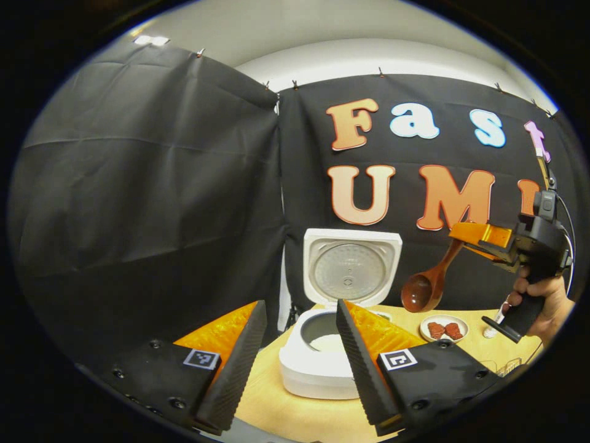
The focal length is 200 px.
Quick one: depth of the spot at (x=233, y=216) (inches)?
Around 32.1 in.

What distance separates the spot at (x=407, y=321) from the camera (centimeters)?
It's about 58.9 cm away.

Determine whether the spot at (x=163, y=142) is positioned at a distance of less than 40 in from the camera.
Yep.

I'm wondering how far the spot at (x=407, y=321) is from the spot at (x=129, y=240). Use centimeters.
Somewhere around 101.6 cm.

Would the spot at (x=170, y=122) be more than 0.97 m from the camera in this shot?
Nope.

